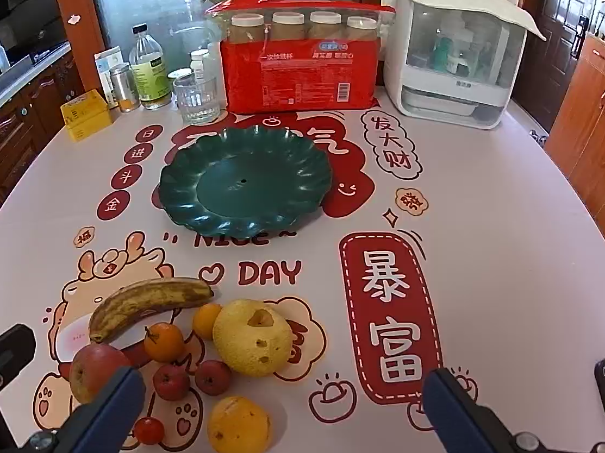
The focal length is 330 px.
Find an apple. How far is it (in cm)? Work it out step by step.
Pixel: (213, 375)
Edge pixels: (196, 372), (230, 383)
Apparent size = √((230 − 196)² + (383 − 372)²) = 36 px
Actual size ≈ 3.2 cm
Depth = focal length × actual size / apparent size = 330 × 3.2 / 36 = 29.3 cm
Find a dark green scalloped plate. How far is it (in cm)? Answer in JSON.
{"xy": [241, 184], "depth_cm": 45.1}
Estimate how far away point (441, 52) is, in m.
0.460
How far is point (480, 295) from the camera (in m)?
0.347
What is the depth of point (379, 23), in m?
0.460
